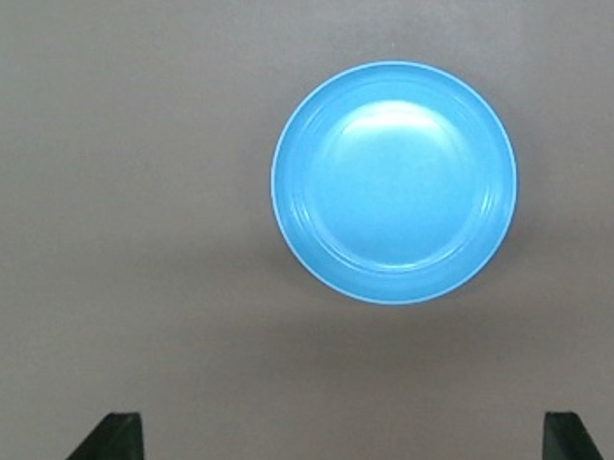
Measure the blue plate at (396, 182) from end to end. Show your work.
Physical span ≈ 20.0 cm
Endpoints: (270, 183), (516, 183)
Span in the image = 516 − 270 = 246 px
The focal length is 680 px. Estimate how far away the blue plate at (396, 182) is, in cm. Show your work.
Depth = focal length × physical span / span in the image = 680 × 20.0 / 246 = 55.3 cm
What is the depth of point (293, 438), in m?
0.591
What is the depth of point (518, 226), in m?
0.574
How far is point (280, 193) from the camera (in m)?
0.555
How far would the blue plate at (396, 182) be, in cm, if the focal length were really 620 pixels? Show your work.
Depth = focal length × physical span / span in the image = 620 × 20.0 / 246 = 50.4 cm
